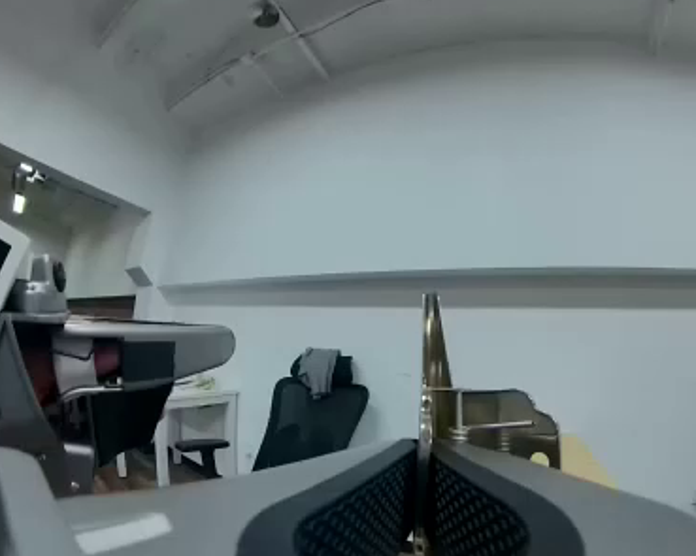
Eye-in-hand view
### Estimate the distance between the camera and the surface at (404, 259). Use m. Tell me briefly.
About 1.38 metres from the camera.

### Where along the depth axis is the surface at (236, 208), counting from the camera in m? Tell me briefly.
It's 2.19 metres away.

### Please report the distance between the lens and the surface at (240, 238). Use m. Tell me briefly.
2.06 metres from the camera.

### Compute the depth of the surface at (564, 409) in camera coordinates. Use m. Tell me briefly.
Around 0.95 metres.

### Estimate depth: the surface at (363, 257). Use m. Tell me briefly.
Close to 1.50 metres.

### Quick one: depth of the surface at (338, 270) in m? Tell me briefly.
That's 1.56 metres.

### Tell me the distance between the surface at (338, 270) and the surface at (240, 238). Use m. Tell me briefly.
Roughly 0.91 metres in a straight line.

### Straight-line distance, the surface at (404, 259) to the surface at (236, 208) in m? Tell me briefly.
Best guess: 1.45 metres.

